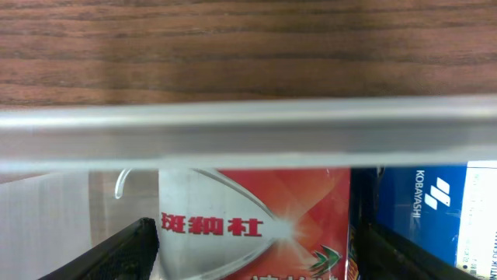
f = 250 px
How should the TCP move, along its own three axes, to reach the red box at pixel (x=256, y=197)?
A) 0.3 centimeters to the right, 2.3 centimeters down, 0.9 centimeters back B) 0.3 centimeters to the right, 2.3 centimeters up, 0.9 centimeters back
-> B) 0.3 centimeters to the right, 2.3 centimeters up, 0.9 centimeters back
